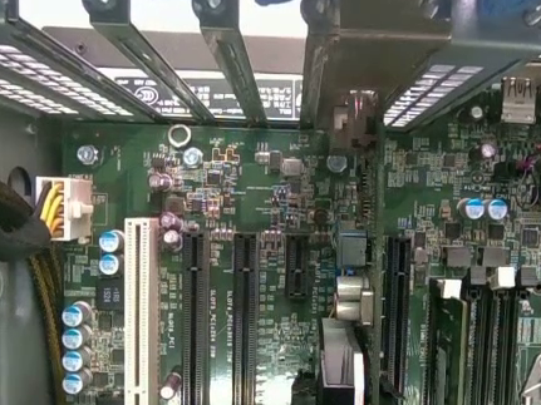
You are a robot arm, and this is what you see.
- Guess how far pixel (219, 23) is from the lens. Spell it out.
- ten centimetres
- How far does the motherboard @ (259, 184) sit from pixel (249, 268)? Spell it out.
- three centimetres
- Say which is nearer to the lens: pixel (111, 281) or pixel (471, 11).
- pixel (471, 11)
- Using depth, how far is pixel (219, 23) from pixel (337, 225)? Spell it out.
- twelve centimetres
